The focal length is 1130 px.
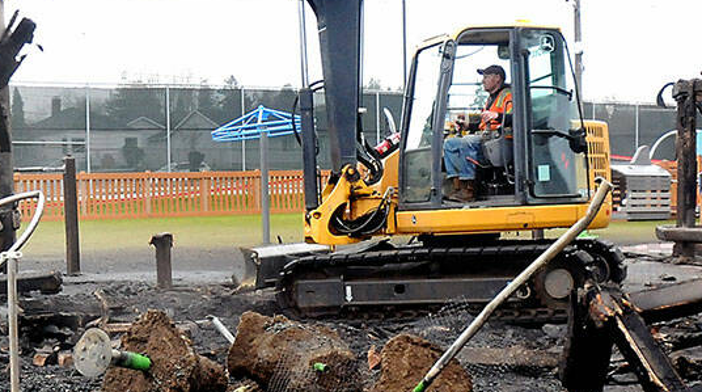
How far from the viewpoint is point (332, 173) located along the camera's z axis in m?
11.2

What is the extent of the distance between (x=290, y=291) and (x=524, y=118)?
272 centimetres

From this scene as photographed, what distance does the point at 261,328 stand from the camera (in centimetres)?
725

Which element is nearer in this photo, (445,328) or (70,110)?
(445,328)

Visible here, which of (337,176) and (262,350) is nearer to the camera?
(262,350)

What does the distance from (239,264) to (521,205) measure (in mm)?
6441

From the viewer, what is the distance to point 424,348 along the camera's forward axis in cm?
623

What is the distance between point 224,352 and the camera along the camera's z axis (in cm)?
835

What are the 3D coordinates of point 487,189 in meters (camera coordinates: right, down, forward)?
(1.29, -0.06, 10.83)

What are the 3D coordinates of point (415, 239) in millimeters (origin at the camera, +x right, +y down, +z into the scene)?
(663, 446, 11724)

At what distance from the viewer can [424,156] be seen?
35.5 ft

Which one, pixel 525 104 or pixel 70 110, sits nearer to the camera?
pixel 525 104

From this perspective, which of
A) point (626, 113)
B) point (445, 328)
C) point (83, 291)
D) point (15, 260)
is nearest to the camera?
point (15, 260)

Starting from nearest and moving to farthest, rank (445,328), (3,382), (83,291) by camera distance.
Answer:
1. (3,382)
2. (445,328)
3. (83,291)

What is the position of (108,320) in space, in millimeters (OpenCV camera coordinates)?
(-2068, 1058, 9531)

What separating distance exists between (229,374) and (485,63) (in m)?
4.66

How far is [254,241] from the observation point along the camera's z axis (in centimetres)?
2048

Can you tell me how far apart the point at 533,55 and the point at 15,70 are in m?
4.68

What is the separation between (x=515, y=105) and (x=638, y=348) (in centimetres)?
468

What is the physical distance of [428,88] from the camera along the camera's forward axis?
425 inches

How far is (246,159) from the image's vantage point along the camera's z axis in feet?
99.5

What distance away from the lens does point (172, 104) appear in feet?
96.6

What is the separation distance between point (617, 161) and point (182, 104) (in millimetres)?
11269
